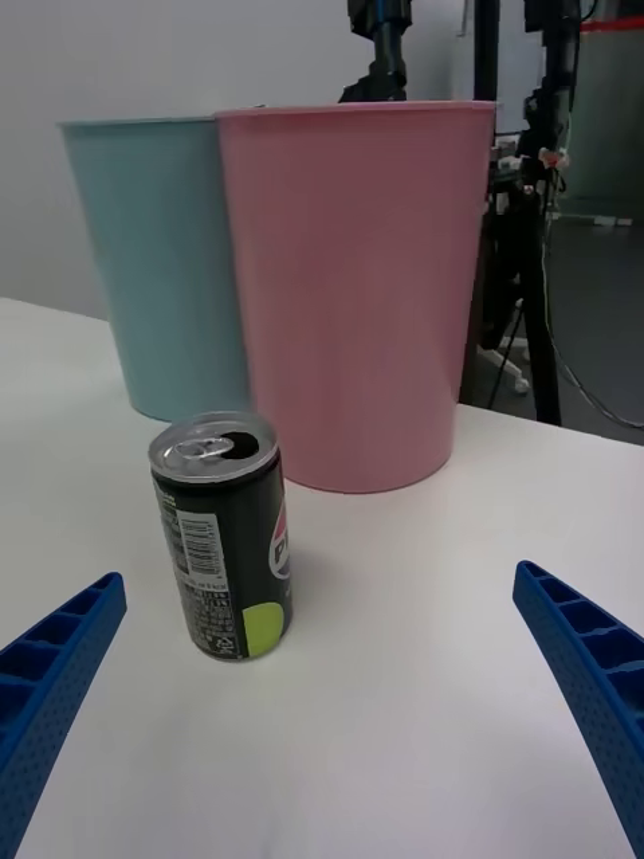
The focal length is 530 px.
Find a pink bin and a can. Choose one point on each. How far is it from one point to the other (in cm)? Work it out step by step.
Pink bin: at (356, 263), depth ≈ 27.1 cm
Can: at (220, 497), depth ≈ 19.5 cm
Difference across the image ≈ 12.4 cm
Depth difference = 27.1 - 19.5 = 7.6 cm
Total distance = sqrt(difference across the image^2 + depth difference^2) = sqrt(12.4^2 + 7.6^2) = 14.5 cm
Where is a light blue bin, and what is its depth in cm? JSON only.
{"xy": [154, 212], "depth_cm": 35.3}
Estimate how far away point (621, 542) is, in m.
0.301
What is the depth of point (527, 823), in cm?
18.2
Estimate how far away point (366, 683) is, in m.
0.230
